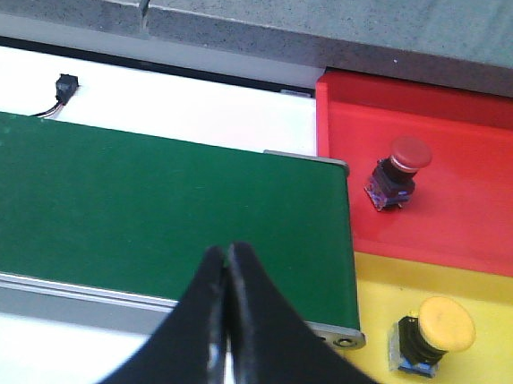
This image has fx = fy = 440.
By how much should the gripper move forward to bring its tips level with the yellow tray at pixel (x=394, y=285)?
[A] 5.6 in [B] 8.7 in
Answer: B
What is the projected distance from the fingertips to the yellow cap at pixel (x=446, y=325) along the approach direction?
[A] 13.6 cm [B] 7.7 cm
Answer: A
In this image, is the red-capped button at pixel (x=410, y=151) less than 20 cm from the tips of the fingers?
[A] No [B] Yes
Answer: A
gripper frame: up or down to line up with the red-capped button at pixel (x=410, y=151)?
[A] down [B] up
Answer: A
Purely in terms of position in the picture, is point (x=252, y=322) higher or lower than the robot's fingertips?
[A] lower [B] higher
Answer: A
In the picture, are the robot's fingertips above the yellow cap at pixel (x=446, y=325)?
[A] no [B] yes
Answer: B
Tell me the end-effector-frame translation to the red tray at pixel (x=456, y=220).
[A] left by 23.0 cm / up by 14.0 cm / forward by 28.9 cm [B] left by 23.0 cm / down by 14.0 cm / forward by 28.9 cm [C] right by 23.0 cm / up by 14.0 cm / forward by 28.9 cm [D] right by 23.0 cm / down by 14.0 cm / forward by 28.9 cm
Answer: D
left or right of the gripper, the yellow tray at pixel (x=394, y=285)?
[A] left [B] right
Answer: B
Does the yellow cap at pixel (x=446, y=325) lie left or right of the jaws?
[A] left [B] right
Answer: B
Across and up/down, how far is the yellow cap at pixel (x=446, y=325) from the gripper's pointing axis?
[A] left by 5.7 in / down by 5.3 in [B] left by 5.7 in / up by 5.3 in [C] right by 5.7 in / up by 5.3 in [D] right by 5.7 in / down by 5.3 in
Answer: D
